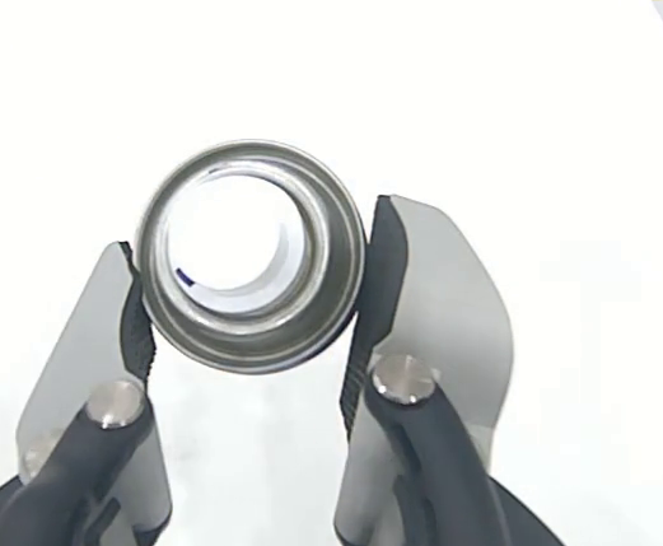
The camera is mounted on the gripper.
Query: For this image, determine the depth of the metal can near (246,260). Roughly is fine. Spell it out.
Result: Ten centimetres.
Query: I want to know how far the spot at pixel (490,401) is from the camera. Roughly is fine. Spell it out.
Result: Ten centimetres.
Query: How far would I have to move to get from the spot at pixel (214,96) to the metal can near (246,260) in a straight line? Roughly is fine. Spell it out.
Result: Twenty-one centimetres.
Query: What's the z-distance of the spot at pixel (645,434) from the camera? Roughly is fine. Spell it out.
Result: Twenty-four centimetres.
